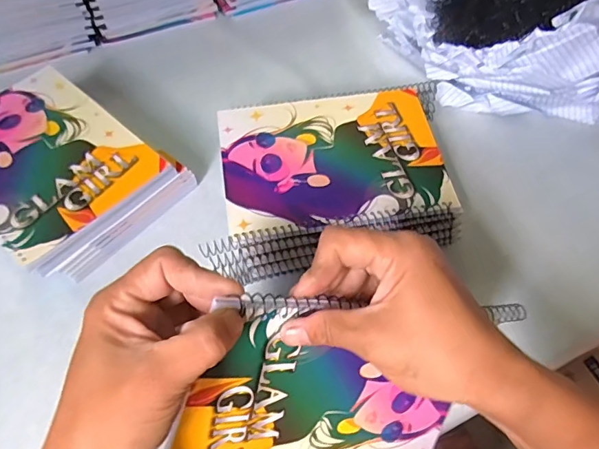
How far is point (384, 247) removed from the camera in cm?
22.2

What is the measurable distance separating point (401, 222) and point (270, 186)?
0.383 ft

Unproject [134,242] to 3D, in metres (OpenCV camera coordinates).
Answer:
(-0.154, 0.017, 0.450)

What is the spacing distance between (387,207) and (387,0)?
0.345 metres

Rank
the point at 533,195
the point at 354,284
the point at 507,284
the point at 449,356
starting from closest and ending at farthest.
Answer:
the point at 449,356, the point at 354,284, the point at 507,284, the point at 533,195

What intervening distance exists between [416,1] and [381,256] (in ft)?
1.468

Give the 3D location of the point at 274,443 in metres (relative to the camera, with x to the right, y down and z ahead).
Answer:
(-0.016, 0.140, 0.298)

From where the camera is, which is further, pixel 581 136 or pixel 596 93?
pixel 581 136

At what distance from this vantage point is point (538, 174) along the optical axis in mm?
487

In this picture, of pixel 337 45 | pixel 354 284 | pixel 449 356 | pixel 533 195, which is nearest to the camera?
pixel 449 356

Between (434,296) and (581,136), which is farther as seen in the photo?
(581,136)

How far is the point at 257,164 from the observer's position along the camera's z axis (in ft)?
1.407

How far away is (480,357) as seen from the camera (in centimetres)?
20.8

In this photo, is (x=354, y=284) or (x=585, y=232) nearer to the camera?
(x=354, y=284)

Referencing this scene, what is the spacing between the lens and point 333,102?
0.464 meters

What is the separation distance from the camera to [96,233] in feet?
1.370

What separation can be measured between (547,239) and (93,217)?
415 millimetres

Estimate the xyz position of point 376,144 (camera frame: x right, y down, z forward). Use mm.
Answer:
(71, -73, 437)

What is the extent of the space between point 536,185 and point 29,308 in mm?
498

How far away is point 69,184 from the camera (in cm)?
43.0

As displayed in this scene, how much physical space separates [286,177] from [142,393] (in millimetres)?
254

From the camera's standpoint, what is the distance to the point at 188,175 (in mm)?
469

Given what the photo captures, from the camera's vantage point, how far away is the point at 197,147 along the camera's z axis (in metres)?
0.518
